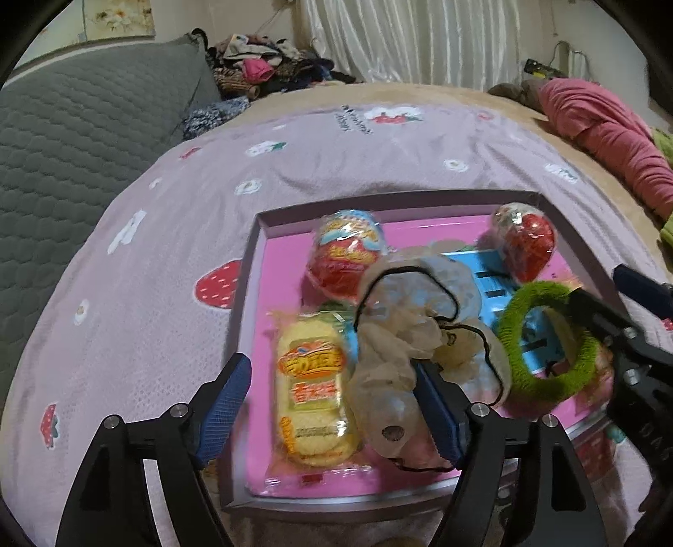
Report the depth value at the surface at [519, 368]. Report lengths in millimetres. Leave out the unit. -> 118
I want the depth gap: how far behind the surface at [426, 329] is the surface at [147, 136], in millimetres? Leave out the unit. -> 475
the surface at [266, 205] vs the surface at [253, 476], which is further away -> surface at [266, 205]
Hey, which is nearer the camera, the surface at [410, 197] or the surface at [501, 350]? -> surface at [501, 350]
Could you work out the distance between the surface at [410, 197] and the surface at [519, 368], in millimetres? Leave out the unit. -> 173
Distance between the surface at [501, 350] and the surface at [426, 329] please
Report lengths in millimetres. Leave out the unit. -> 47
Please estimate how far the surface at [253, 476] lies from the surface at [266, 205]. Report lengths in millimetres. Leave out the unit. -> 258
